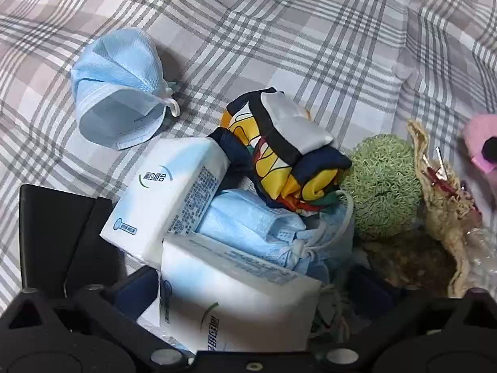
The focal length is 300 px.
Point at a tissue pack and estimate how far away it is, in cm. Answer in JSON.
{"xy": [178, 177], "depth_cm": 15.2}
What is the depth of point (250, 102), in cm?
16.8
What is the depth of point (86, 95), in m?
0.16
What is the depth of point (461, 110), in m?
0.22
